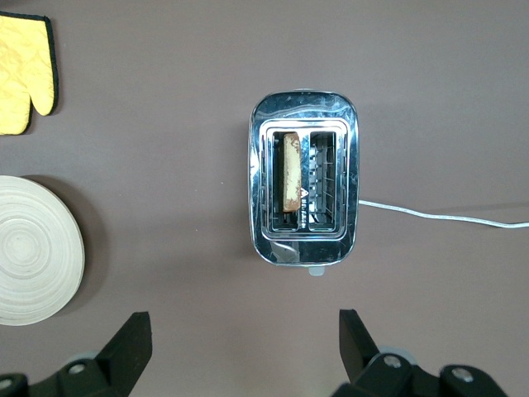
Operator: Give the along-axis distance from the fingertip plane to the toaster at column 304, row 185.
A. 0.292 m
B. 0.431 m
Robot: A
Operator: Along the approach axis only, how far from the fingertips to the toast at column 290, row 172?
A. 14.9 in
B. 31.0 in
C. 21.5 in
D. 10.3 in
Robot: D
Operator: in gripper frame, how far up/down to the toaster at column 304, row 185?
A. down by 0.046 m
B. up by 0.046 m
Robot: B
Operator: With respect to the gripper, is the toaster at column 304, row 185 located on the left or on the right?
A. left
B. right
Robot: B
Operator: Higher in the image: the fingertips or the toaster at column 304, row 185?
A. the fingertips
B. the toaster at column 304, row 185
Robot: B
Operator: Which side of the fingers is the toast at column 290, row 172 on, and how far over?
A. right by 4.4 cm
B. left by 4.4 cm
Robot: A
